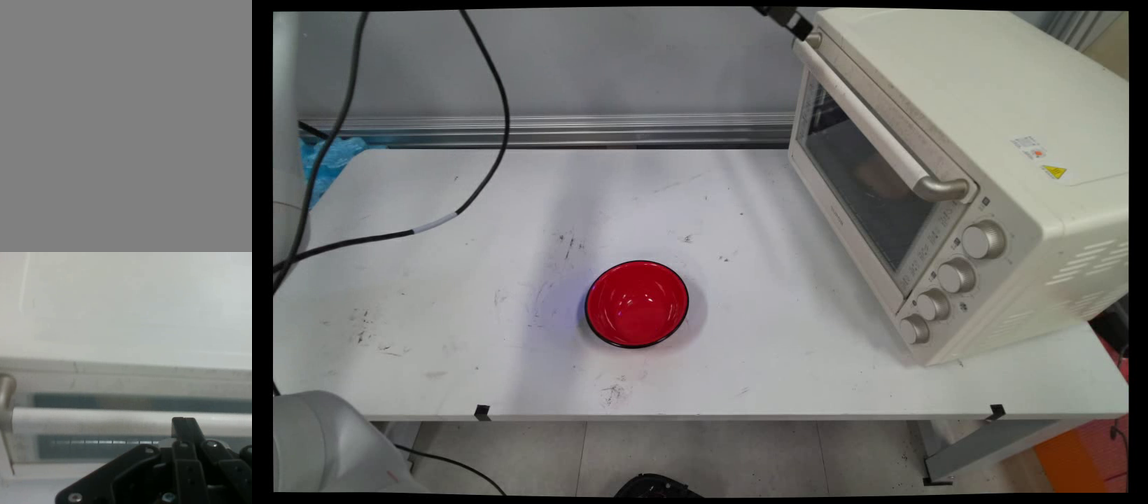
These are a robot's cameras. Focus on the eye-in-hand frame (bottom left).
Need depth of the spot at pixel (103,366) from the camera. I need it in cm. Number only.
29.7
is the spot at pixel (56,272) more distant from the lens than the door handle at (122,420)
Yes
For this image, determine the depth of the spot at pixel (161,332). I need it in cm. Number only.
32.8
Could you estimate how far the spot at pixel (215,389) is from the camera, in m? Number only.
0.333
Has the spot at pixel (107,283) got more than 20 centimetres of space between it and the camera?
Yes
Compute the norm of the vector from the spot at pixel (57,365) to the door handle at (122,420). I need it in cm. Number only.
7.7
